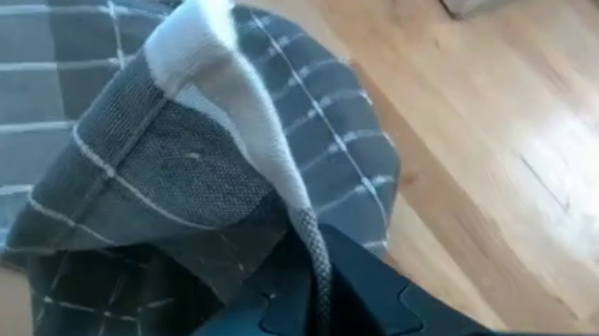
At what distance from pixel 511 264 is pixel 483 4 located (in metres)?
0.221

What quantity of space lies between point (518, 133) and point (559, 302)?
0.426 feet

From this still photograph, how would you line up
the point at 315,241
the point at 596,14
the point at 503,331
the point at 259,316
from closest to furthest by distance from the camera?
1. the point at 259,316
2. the point at 315,241
3. the point at 503,331
4. the point at 596,14

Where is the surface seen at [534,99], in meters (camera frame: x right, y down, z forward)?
(0.194, -0.056, 0.392)

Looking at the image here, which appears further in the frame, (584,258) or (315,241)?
(584,258)

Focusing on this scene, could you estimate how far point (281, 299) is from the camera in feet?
0.221

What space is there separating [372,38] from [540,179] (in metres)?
0.170

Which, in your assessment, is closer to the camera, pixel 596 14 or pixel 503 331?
pixel 503 331

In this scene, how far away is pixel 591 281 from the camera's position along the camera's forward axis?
1.136 feet

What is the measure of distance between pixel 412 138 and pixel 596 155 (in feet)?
0.529

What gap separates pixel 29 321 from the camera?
0.250 m

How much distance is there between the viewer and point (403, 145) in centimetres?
34.9

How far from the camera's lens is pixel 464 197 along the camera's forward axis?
346 mm

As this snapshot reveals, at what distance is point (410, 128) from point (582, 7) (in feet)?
0.765

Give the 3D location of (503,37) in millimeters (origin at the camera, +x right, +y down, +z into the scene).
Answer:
(175, -113, 408)

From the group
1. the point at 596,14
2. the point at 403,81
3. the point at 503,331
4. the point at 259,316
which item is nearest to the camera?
the point at 259,316

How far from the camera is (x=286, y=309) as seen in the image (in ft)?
0.212

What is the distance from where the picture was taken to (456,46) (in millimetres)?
393

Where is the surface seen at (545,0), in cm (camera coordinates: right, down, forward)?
(22.6, -15.4, 43.6)

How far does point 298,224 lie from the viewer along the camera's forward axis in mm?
94

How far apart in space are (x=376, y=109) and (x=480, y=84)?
0.098 metres

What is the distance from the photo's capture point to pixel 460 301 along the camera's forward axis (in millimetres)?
317

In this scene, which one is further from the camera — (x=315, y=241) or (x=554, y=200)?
(x=554, y=200)
